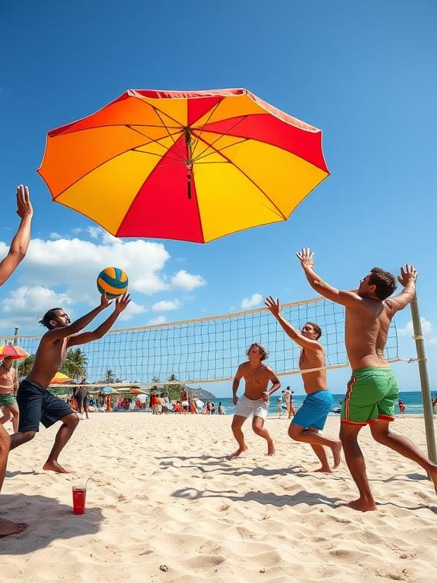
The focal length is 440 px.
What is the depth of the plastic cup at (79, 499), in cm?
308.6
